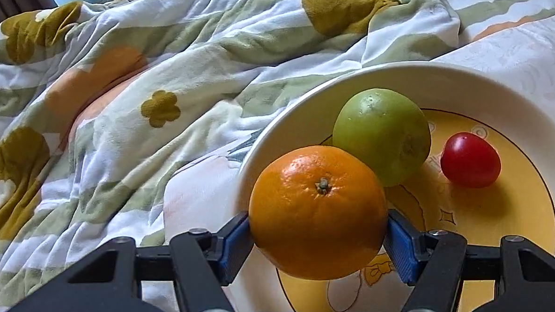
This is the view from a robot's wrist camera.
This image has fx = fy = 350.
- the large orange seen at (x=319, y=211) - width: 5 cm
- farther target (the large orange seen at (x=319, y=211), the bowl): The bowl
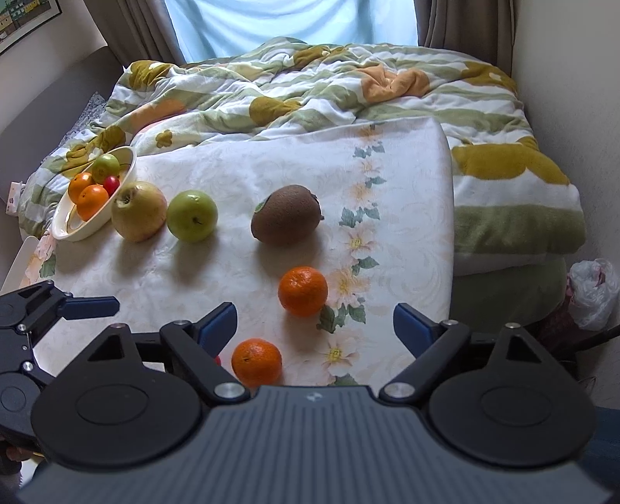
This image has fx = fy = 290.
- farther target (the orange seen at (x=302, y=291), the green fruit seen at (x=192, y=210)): The green fruit
